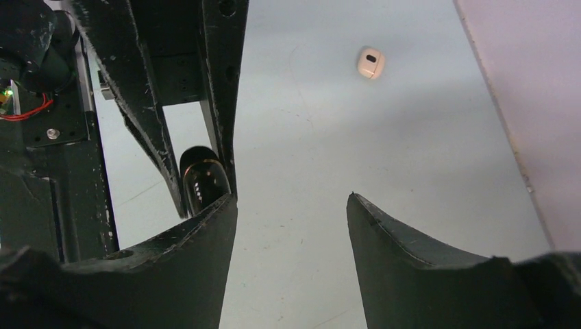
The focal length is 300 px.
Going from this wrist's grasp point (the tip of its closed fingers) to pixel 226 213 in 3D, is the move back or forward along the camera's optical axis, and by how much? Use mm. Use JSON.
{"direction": "back", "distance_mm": 26}

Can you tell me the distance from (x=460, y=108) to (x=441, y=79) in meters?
0.07

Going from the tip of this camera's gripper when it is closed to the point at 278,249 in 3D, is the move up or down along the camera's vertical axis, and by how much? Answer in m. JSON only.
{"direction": "down", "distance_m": 0.106}

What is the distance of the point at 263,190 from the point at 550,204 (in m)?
0.54

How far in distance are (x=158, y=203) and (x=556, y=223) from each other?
694 mm

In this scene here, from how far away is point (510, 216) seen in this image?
0.54m

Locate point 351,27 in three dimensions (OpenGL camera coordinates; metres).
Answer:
(0.109, 0.260, -0.549)

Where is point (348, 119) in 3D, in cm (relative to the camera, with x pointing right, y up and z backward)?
(9.5, 7.9, -50.5)

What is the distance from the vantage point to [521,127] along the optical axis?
56.8cm

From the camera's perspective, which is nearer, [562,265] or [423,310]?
[562,265]

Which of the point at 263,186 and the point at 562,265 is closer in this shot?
the point at 562,265

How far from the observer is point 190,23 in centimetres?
14.9

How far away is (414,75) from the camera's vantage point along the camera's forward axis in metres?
0.56

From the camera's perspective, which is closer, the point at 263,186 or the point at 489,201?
the point at 263,186

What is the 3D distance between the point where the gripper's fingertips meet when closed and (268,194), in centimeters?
30.0

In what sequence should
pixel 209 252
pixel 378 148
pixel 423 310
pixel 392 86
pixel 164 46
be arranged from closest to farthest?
pixel 423 310
pixel 209 252
pixel 164 46
pixel 378 148
pixel 392 86

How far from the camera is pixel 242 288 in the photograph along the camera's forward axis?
40.9 cm

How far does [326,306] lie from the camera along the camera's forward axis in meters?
0.43

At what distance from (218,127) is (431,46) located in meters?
0.57

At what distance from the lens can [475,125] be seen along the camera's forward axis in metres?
0.56

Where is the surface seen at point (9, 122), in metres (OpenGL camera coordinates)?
(-0.372, 0.057, -0.383)

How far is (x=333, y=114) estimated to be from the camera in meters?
0.50

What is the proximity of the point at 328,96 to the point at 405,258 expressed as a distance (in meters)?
0.46

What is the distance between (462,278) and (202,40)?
143mm

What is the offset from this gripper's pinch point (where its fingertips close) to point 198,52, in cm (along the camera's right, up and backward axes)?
(-5.2, 8.0, -1.4)

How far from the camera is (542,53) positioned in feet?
1.69

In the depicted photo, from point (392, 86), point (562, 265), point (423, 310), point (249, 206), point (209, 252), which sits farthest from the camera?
point (392, 86)
